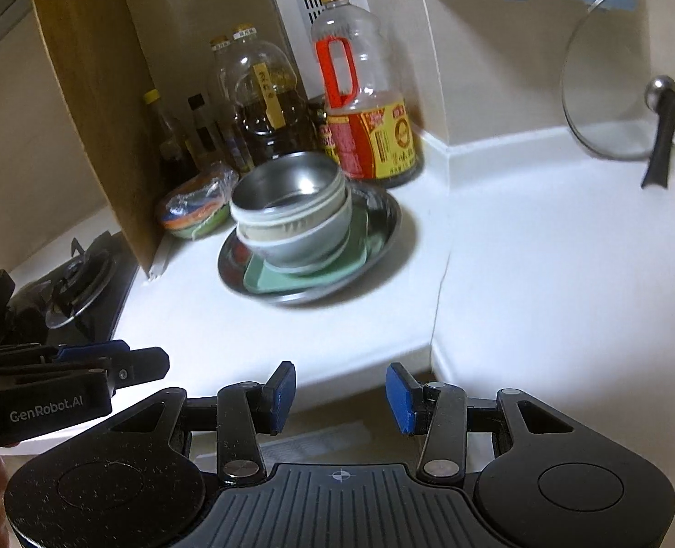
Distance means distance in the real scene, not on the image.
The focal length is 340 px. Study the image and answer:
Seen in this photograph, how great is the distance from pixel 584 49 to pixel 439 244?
0.395 metres

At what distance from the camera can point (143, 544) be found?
32 millimetres

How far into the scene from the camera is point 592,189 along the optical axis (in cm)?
36.3

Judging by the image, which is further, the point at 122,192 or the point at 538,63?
the point at 122,192

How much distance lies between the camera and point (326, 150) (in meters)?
0.534

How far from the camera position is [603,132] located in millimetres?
398

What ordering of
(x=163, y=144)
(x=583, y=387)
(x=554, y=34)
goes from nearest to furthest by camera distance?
(x=583, y=387)
(x=554, y=34)
(x=163, y=144)

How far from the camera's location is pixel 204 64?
0.553 m

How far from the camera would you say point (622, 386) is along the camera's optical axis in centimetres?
17.6

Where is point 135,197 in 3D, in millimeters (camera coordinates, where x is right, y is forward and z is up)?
(-314, 459, 121)

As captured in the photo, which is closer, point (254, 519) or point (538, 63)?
point (254, 519)

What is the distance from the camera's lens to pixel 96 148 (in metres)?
0.351

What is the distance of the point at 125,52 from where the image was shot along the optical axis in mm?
434

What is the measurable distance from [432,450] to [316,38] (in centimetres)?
45.8

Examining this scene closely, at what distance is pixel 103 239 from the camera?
52.0 cm

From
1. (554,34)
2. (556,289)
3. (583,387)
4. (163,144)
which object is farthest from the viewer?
(163,144)

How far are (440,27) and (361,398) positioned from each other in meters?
0.424

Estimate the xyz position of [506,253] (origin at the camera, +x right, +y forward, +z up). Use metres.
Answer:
(0.169, 0.314, 0.022)

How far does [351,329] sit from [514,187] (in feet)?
0.971

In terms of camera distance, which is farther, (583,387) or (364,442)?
(364,442)

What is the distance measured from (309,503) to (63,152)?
928 millimetres

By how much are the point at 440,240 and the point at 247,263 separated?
21.8cm

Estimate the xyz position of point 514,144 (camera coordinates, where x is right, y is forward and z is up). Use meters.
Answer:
(0.240, 0.397, 0.179)
